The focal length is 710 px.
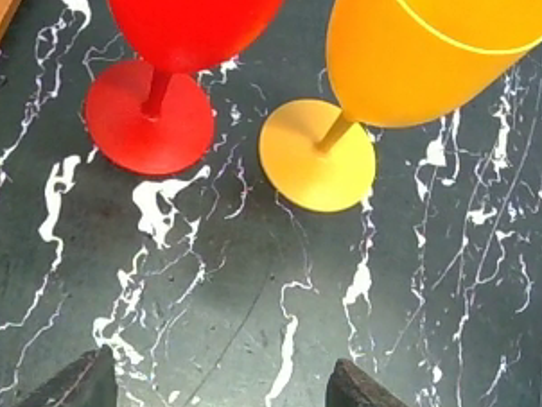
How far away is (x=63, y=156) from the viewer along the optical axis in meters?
0.384

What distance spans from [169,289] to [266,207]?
0.077 metres

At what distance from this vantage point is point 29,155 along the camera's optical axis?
37.8 cm

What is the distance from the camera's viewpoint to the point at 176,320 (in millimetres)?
368

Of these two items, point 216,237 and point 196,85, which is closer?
point 216,237

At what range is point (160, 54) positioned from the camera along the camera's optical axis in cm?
30.9

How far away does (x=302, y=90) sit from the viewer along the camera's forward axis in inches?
17.77

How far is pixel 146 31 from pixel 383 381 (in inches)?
8.89

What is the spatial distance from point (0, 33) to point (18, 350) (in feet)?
0.565

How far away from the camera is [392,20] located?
0.282m

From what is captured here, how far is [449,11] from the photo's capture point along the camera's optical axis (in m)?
0.349

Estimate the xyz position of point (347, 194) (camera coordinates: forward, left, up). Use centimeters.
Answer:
(43.0, -4.5, 0.5)

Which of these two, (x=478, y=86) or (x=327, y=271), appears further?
(x=327, y=271)

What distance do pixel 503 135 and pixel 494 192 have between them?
4.5cm

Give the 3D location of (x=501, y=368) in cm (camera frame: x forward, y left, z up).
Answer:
(41.8, -13.7, -9.8)

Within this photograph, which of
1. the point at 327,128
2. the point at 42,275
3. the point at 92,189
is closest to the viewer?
the point at 42,275

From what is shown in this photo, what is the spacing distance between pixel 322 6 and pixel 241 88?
0.091 metres

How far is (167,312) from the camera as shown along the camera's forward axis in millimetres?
367

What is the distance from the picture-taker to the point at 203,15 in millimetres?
277

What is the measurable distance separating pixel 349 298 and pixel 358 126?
0.112 metres

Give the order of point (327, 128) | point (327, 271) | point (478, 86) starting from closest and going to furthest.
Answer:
point (478, 86)
point (327, 271)
point (327, 128)

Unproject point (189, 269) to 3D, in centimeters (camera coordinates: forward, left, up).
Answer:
(38.1, 4.5, -3.6)

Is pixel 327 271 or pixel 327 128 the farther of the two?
pixel 327 128
